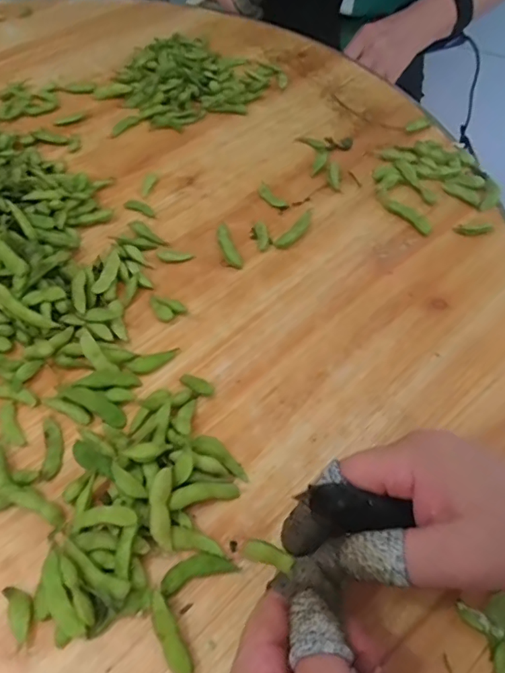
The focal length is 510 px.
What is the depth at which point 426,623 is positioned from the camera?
0.28 m

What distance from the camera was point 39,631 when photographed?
28.1 centimetres

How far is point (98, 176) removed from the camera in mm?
531

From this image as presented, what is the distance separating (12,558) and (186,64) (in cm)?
56.9

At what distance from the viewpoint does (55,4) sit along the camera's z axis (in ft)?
2.62

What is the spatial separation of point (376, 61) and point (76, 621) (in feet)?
2.44

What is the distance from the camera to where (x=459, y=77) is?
2.999 ft

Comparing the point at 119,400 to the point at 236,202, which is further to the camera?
the point at 236,202

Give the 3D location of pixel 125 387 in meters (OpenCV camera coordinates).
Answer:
(-0.092, 0.037, 0.368)

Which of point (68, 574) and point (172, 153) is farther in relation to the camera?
point (172, 153)

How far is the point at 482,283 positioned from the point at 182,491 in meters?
0.29

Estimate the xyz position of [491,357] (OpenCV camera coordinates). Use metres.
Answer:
(0.179, 0.016, 0.381)

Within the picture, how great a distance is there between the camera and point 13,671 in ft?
0.89

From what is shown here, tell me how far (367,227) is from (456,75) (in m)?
0.64

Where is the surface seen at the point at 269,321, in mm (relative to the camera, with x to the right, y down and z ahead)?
(13, -12, 402)

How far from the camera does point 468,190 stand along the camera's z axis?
486 millimetres

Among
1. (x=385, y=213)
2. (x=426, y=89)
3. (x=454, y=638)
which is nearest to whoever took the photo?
(x=454, y=638)

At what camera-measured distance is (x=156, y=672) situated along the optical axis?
270 millimetres

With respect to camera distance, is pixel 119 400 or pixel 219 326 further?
pixel 219 326

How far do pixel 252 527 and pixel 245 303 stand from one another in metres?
0.18

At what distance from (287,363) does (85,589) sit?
0.19 meters

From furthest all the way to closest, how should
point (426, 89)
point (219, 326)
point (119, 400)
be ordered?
point (426, 89) > point (219, 326) > point (119, 400)

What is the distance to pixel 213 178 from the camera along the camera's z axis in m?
0.52
